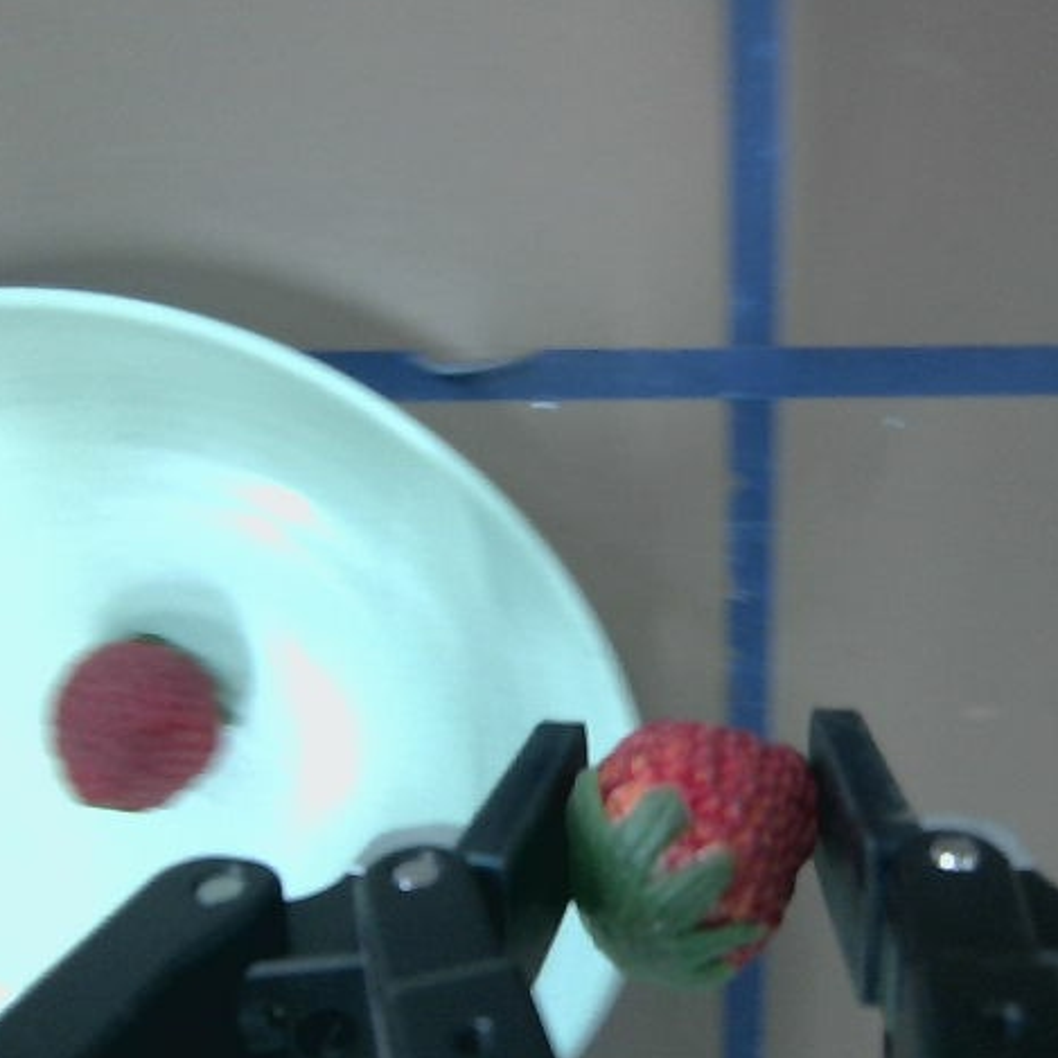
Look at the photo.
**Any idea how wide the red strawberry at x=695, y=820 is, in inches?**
1.2 inches

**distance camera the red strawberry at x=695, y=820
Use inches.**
5.0 inches

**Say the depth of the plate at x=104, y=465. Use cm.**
19.3 centimeters

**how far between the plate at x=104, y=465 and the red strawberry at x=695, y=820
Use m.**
0.131 meters

